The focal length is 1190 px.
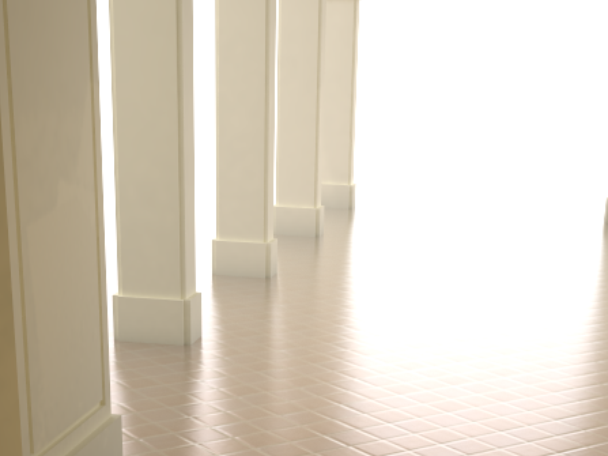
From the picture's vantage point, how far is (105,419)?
7.38 metres

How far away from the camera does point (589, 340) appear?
39.5 feet

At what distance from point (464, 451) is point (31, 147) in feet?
12.3

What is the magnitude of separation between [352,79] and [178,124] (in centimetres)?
1150

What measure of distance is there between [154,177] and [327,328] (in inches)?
93.2

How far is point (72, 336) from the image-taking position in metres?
6.81

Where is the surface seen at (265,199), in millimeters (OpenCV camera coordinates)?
(-456, -321, 15013)

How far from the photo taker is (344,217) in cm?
2136

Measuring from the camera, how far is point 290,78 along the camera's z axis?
1863cm

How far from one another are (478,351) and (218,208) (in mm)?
4800

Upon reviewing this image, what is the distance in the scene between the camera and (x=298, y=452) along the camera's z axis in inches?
322

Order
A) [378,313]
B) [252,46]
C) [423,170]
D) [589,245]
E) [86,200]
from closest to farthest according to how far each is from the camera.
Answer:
[86,200], [378,313], [252,46], [589,245], [423,170]

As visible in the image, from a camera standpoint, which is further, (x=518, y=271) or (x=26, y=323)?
(x=518, y=271)

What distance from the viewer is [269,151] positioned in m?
15.0

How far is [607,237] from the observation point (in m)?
19.9

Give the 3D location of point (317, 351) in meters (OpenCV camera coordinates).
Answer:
(0.12, 1.14, 11.21)

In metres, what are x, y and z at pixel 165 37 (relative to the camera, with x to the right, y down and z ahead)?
(-1.18, -1.58, 11.02)

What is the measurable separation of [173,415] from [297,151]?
33.1ft

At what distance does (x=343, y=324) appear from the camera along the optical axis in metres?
12.5

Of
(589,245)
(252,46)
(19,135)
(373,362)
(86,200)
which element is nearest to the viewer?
(19,135)

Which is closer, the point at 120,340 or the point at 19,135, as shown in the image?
the point at 19,135

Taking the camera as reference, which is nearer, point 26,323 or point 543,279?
point 26,323

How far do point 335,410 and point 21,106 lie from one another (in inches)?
159
